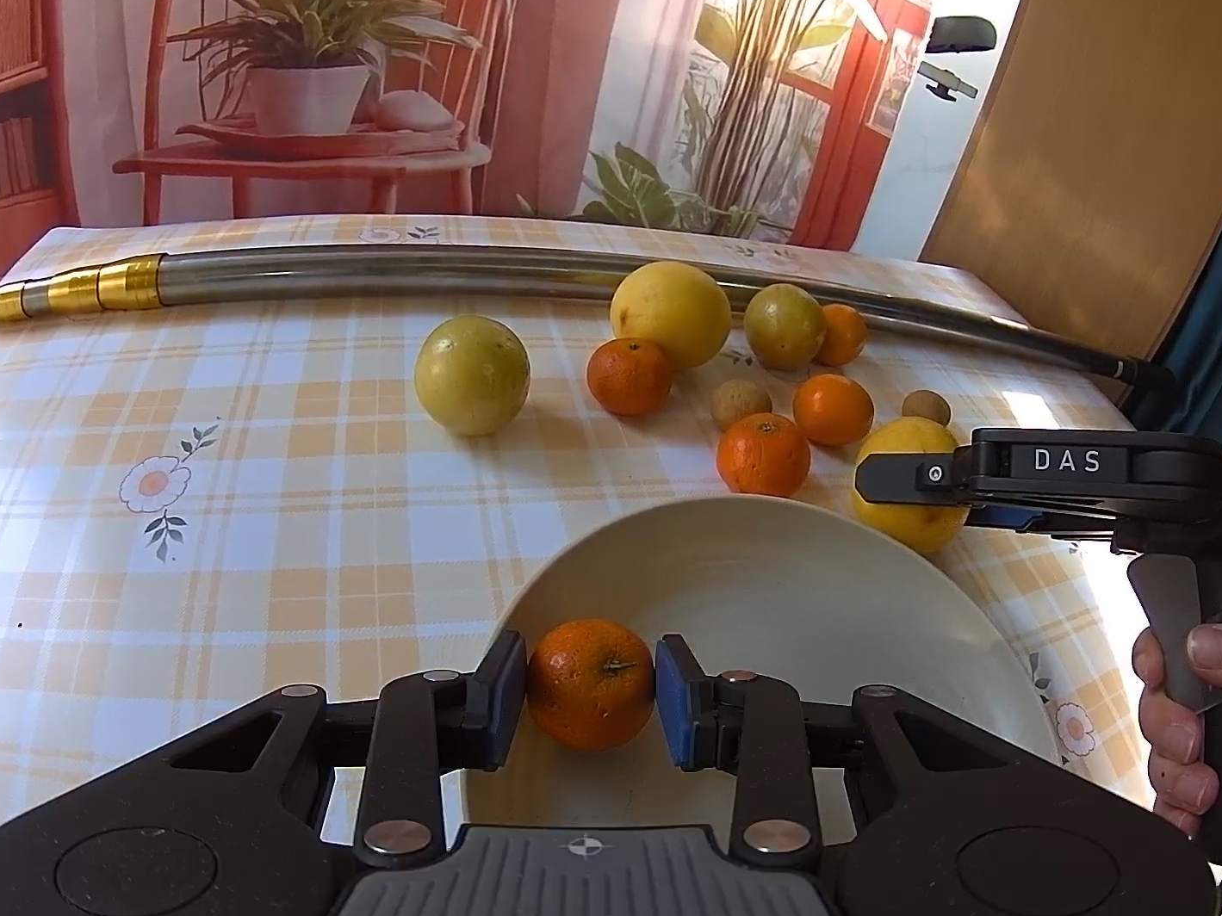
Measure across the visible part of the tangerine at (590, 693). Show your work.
True size ≈ 3.1 cm
Edge pixels: (590, 619), (590, 751)
Size in the image = 751 − 619 = 132 px
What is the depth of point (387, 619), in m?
0.195
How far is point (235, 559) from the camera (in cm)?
19.7
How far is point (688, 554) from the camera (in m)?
0.216
